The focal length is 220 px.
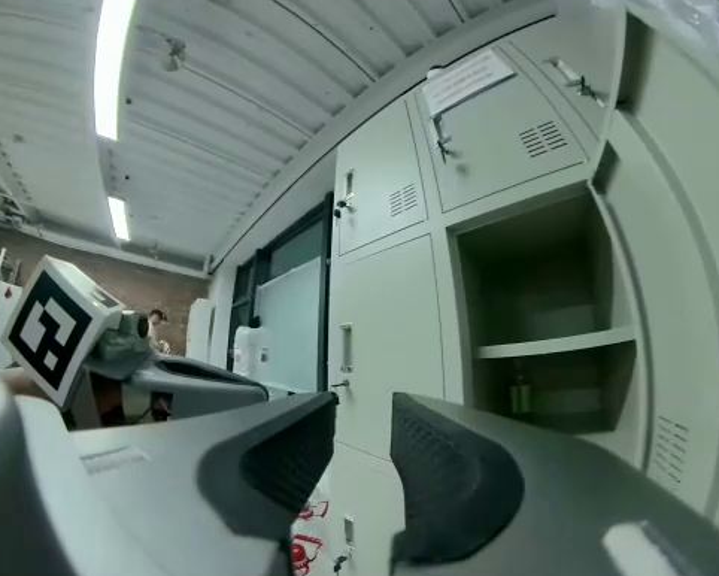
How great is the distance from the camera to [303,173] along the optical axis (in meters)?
1.849

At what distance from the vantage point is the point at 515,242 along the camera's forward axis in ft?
1.450

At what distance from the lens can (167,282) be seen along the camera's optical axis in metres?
3.591

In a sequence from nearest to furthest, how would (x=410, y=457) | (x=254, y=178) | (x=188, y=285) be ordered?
(x=410, y=457) < (x=254, y=178) < (x=188, y=285)

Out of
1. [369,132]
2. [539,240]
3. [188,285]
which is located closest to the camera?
[539,240]

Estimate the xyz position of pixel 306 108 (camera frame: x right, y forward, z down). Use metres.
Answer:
(-0.415, 1.439, -1.393)

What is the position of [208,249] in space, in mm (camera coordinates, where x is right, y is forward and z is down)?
(-2850, 3743, -704)

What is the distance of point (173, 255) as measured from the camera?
11.931 ft

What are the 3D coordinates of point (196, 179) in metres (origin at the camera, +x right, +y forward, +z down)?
(-1.826, 2.038, -1.197)

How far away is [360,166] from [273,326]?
2296mm

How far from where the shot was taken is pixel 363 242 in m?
0.517

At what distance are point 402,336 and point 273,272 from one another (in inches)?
113.01

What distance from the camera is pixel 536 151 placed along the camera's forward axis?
271 mm

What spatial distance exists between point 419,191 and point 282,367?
222.1 centimetres

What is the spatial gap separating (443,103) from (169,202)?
336.3cm

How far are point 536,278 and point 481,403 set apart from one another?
43.3cm

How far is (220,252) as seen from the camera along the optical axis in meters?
3.633

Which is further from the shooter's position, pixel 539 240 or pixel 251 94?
pixel 251 94

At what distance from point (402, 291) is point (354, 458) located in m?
0.362

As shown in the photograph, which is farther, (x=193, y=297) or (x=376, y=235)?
(x=193, y=297)

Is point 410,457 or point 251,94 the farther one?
point 251,94

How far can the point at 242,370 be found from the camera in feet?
4.729

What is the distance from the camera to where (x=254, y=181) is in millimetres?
2194
